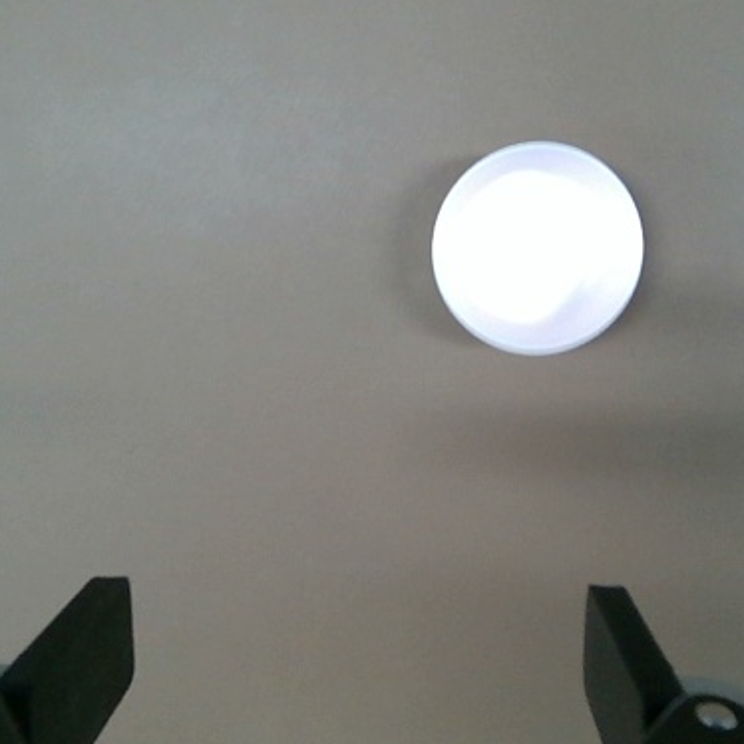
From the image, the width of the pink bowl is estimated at 0.12 meters.
